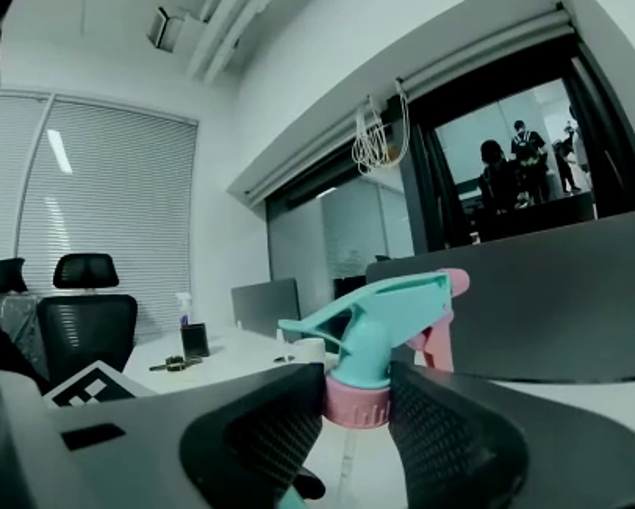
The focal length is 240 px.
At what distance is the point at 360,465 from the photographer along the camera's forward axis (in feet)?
0.725

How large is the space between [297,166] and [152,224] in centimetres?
104.1

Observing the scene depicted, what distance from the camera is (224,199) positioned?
5.778ft

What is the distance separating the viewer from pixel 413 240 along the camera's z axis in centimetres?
82.5

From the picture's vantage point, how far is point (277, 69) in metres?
1.263

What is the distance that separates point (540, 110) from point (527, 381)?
3.350 feet

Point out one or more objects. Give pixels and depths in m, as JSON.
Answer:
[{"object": "pink collar", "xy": [357, 401], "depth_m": 0.091}]

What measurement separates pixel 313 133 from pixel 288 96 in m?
0.257

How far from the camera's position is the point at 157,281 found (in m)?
1.428

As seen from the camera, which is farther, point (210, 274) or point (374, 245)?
point (210, 274)

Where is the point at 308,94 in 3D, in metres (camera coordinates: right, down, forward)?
(-0.059, -0.739, 0.975)

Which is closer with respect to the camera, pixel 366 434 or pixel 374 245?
pixel 366 434

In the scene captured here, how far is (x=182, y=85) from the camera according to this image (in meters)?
1.577

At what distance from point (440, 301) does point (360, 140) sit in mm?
953

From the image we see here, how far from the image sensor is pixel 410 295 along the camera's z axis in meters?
0.100

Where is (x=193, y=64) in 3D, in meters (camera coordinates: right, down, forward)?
(-1.053, -1.489, 1.511)

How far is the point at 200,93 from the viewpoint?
1.675 m
